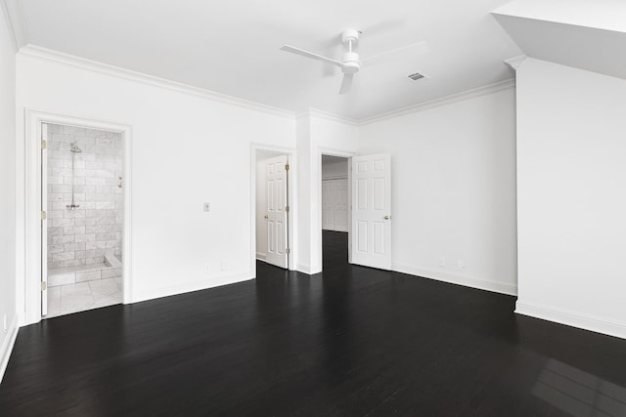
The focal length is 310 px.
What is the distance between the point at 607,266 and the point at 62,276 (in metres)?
6.71

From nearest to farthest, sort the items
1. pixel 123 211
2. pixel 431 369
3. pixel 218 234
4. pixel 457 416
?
1. pixel 457 416
2. pixel 431 369
3. pixel 123 211
4. pixel 218 234

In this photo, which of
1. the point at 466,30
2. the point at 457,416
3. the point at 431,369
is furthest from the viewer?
the point at 466,30

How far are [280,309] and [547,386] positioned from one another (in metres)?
2.42

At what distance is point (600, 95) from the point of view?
2.90 meters

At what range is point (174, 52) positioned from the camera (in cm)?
312

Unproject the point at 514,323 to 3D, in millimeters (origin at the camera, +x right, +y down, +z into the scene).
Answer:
(2013, 1156, 3066)

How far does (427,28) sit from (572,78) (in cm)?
162

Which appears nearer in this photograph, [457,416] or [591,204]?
[457,416]

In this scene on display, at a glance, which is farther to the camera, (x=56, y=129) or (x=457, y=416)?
(x=56, y=129)

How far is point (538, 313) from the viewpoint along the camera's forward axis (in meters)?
3.22

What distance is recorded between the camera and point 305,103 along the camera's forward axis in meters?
4.68

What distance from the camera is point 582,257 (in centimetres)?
299

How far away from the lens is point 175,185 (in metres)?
3.97

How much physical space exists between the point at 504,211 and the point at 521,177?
81 cm

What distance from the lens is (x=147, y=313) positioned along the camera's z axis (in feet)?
11.0

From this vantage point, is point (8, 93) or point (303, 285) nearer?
point (8, 93)

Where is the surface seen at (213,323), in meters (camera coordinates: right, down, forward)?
(-1.01, 1.17, 3.11)

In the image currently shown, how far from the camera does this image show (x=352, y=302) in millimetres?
3717

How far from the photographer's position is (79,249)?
5.36 metres

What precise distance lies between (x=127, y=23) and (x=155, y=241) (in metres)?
2.36

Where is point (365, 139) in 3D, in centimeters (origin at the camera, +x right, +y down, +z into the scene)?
(98, -130, 575)

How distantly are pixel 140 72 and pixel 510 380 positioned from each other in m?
4.65
